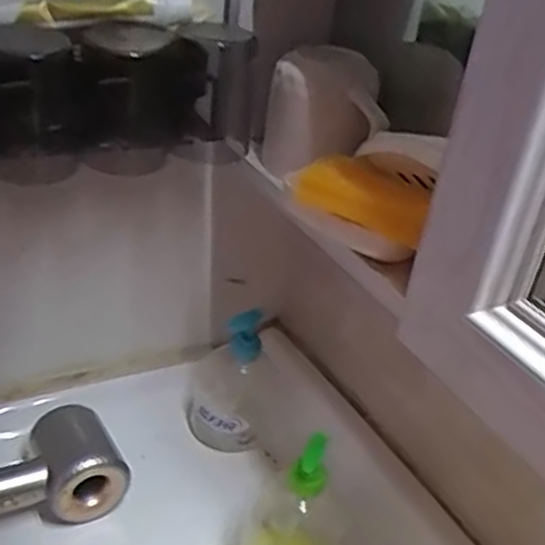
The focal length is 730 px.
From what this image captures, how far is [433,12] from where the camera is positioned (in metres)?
0.73

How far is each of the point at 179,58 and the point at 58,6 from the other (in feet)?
0.32

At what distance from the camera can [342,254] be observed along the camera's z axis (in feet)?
1.78

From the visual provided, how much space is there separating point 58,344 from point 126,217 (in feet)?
0.61

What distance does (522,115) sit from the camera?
0.36 meters

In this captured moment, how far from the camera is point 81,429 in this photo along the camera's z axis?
2.317 ft

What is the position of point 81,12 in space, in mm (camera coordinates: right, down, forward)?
(-142, -194, 543)

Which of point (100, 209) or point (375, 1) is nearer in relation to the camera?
point (100, 209)

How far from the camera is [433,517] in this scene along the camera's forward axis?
2.622 ft

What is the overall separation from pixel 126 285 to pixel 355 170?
0.30 m

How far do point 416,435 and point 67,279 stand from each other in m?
0.37

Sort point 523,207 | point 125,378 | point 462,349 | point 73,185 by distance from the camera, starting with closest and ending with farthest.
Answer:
point 523,207 → point 462,349 → point 73,185 → point 125,378

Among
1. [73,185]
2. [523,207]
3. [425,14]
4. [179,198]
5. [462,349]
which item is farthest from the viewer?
[425,14]

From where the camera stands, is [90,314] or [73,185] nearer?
[73,185]

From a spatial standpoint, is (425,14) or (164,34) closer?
(164,34)

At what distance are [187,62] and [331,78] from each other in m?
0.12

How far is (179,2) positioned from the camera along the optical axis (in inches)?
22.00

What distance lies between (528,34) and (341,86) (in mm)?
254

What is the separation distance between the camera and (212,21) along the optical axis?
0.62 meters

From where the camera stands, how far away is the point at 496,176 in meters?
0.38

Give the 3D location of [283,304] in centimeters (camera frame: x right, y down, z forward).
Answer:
(1.4, 3.9, 88.5)

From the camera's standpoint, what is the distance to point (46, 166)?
23.13 inches

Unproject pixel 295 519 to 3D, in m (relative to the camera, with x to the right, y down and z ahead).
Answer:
(0.021, 0.221, 0.648)
